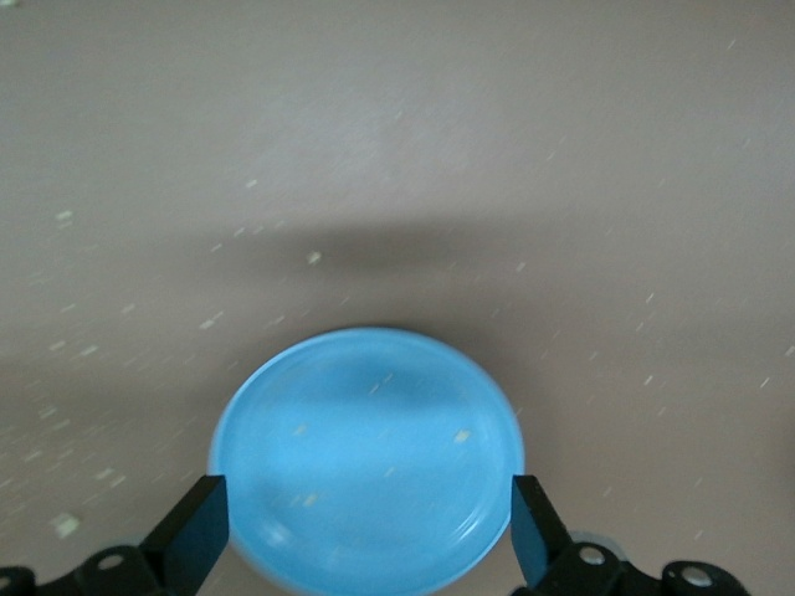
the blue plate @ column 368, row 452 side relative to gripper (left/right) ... Left
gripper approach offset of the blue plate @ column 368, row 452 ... 16cm
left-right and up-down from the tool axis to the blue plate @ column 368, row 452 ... Left: 1cm, down: 5cm
